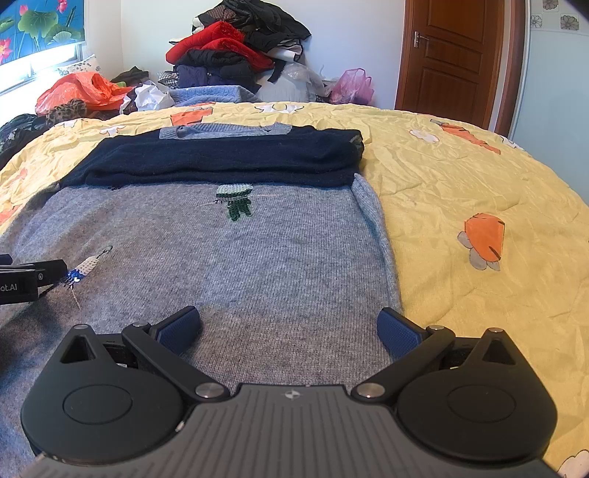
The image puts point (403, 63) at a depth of 170.8 cm.
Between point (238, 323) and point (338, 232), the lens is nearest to point (238, 323).
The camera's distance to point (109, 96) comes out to 71.4 cm.
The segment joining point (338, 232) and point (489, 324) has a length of 13.0 cm.
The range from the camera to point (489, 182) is 30.2 cm.
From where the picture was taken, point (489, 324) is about 13.8 cm away.
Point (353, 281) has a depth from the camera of 16.7 cm.
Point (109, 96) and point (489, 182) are 110.6 cm apart.
